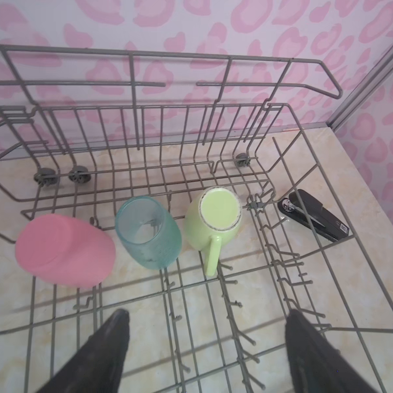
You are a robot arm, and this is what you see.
Find the left/right offset of the pink cup at <65, 250> relative to the tips of the gripper. A rough figure will do. Tell me briefly.
From here, 6in to the left.
Along the approach vector, what's the offset from the TCP to the pink cup at <65, 250>? A rough figure will do. Tell me briefly.
Approx. 5in.
